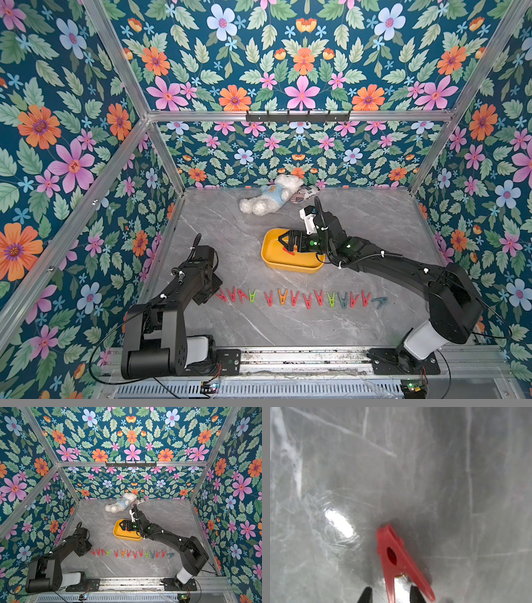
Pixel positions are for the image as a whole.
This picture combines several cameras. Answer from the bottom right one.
Operator: What's the distance to the end clothespin at [394, 556] from the camera position?
Options: 0.094 m | 0.175 m
Robot: 0.094 m
Operator: quick one: wrist camera frame, up or down for the fingers to point at the end clothespin at [394, 556]
Options: down | up
Robot: up
